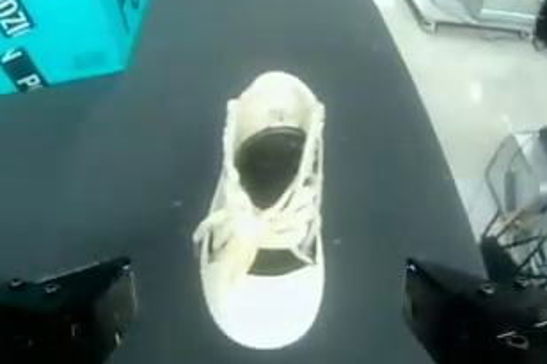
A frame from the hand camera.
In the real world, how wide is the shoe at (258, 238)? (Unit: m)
Looks like 0.079 metres.

